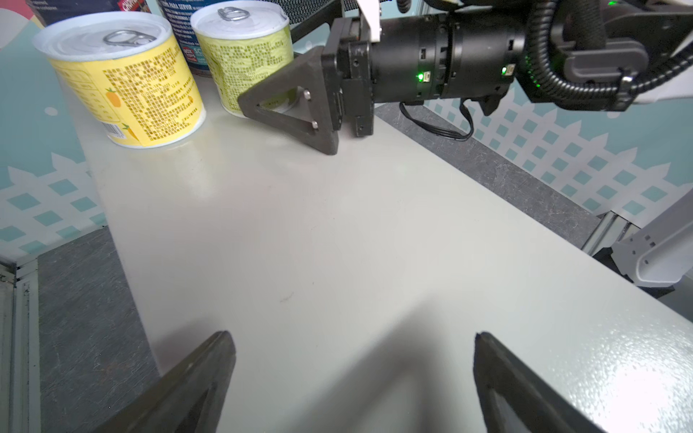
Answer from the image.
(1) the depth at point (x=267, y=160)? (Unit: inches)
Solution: 7.4 in
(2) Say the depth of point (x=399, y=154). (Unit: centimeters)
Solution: 19.7 cm
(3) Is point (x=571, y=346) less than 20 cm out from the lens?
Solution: yep
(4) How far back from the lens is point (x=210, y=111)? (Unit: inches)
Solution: 8.7 in
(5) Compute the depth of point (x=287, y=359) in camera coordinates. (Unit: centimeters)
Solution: 11.0 cm
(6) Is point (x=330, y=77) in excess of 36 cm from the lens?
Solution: nope
